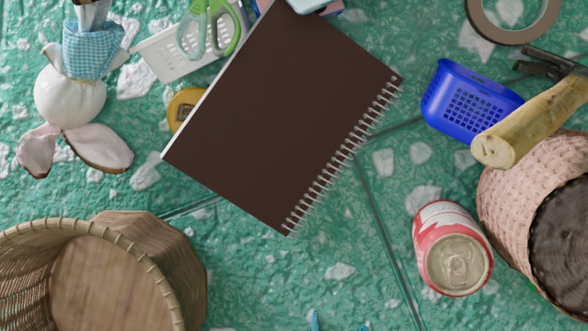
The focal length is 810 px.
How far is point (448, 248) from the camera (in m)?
0.745
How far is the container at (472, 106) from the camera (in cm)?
80.1
